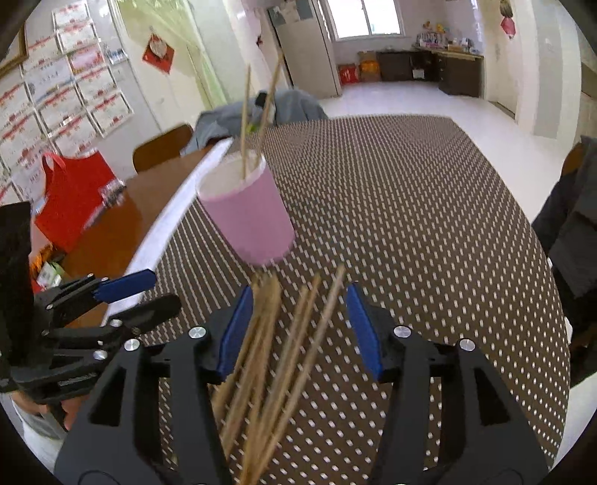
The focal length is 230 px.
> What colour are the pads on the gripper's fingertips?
Blue
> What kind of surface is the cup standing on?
A brown surface with pale dots
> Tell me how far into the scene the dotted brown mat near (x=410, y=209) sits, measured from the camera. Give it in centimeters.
28.0
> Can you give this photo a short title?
Gripper, wooden sticks and a pink cup
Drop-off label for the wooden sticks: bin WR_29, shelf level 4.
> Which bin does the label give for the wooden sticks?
The label gives bin WR_29 for the wooden sticks.
